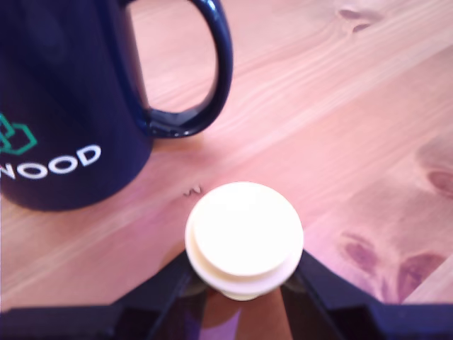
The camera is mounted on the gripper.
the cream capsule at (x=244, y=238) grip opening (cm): 3.7
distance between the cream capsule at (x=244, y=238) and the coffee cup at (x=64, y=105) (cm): 6.9
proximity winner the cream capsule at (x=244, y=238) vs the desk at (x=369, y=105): cream capsule
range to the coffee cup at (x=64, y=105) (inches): 3.9
